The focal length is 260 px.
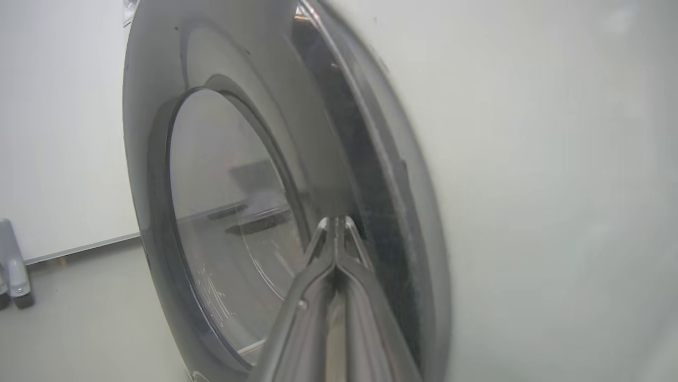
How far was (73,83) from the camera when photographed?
842 mm

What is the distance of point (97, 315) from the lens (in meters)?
0.70

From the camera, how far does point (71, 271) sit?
85.4cm

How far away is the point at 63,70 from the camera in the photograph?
0.82m

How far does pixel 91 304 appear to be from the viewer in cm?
73.4

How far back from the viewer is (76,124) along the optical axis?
2.855 feet

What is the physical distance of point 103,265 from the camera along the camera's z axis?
90.1cm

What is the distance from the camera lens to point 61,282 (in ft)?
2.61
